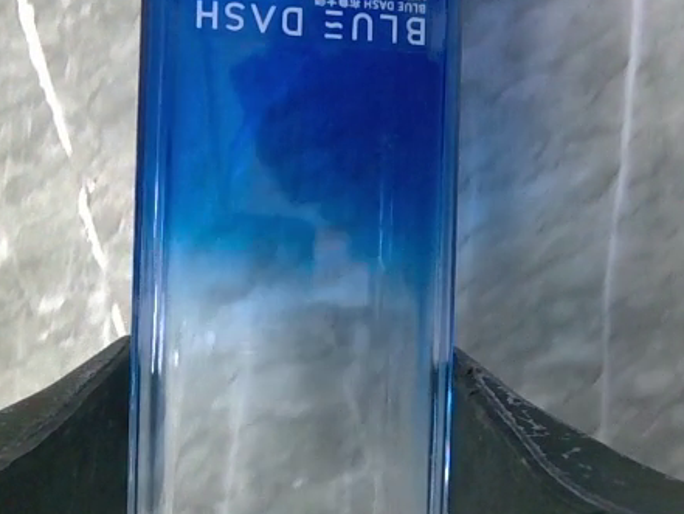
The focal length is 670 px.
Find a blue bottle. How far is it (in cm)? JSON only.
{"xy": [301, 30], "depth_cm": 11.8}
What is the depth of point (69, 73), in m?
0.228
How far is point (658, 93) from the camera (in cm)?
18.4
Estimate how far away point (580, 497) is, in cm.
6.8
